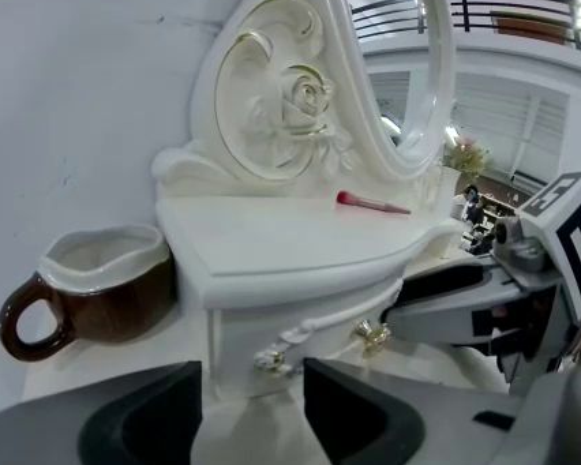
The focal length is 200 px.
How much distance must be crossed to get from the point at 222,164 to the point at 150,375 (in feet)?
0.512

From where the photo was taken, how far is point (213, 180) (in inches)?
6.47

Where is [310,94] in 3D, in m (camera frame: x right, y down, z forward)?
(0.021, -0.125, 0.177)

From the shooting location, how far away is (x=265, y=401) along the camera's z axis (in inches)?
3.69

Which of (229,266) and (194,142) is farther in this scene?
(194,142)

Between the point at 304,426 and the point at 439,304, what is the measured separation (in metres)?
0.122

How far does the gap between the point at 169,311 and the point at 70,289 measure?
8.4 centimetres

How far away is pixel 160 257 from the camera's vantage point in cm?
11.8

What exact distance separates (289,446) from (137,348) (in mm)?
120

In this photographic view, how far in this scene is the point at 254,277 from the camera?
64 mm

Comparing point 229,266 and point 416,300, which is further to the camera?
point 416,300

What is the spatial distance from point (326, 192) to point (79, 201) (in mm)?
261

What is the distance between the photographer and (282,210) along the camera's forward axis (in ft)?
0.496

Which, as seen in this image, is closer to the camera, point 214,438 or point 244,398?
point 214,438

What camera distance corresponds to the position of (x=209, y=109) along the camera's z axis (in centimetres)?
14.1

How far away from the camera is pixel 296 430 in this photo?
96mm

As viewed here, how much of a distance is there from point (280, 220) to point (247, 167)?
6.9 centimetres

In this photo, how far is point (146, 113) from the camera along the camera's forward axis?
0.451 feet

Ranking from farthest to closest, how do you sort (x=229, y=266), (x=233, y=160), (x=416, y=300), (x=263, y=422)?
1. (x=233, y=160)
2. (x=416, y=300)
3. (x=263, y=422)
4. (x=229, y=266)

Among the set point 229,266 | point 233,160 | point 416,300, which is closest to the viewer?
point 229,266

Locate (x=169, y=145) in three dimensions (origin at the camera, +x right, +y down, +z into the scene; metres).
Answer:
(-0.101, -0.080, 0.157)

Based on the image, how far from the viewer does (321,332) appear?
0.327ft

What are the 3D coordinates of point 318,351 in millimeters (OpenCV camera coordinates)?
(17, 62, 99)
